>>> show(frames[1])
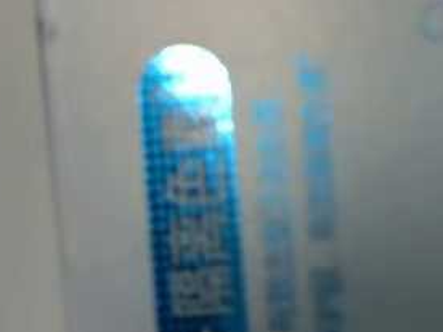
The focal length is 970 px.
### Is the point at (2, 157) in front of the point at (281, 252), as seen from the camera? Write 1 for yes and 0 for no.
0

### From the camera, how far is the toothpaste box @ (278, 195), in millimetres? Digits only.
82

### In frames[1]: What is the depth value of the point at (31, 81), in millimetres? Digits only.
341

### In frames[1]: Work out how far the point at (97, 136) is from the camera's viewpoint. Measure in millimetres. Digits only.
83

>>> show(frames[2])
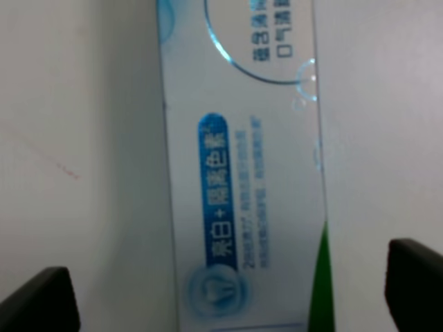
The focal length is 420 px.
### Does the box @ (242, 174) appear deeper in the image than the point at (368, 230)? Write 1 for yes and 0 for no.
0

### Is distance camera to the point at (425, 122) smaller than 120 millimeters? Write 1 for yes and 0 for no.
0

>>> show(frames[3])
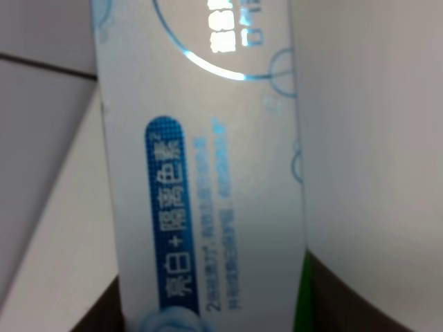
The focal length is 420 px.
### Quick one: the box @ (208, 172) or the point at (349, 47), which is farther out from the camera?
point at (349, 47)

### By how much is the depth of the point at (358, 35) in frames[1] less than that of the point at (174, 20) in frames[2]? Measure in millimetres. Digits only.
27

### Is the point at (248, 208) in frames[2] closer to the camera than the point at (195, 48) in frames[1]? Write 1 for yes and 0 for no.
0

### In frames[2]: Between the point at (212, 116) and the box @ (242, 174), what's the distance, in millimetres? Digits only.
17

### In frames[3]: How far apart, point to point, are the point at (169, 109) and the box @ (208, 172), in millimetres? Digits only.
14

